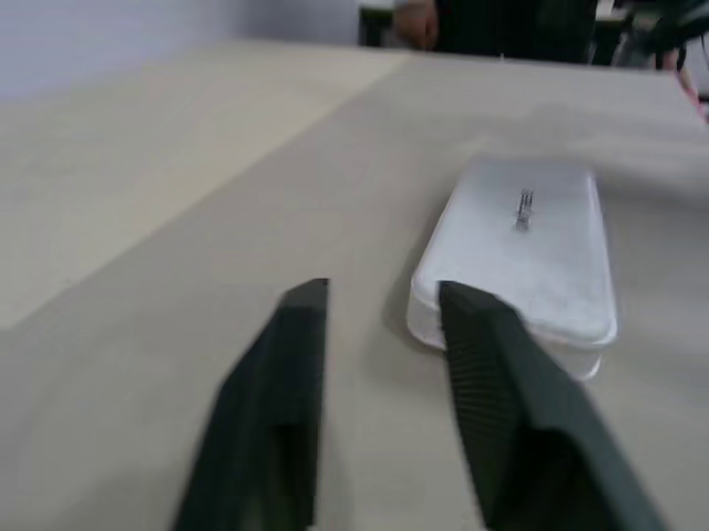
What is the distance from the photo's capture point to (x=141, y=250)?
0.269m

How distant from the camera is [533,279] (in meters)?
0.189

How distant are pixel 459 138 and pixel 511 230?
0.732 ft

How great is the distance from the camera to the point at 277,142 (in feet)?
1.388

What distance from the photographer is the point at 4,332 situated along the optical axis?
0.684ft

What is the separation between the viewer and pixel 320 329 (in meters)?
0.075

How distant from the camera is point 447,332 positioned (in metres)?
0.092

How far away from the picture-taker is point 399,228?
0.277 meters

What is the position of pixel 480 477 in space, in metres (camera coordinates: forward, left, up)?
(0.073, -0.021, -0.036)

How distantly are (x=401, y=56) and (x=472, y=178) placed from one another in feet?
2.134

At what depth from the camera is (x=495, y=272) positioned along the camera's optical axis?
0.631 ft

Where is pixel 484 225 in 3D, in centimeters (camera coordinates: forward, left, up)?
(22.8, -6.9, 2.2)

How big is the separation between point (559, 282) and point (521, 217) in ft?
0.190

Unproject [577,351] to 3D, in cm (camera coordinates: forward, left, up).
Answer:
(16.4, -8.5, -3.2)

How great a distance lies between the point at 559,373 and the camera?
6.4 cm
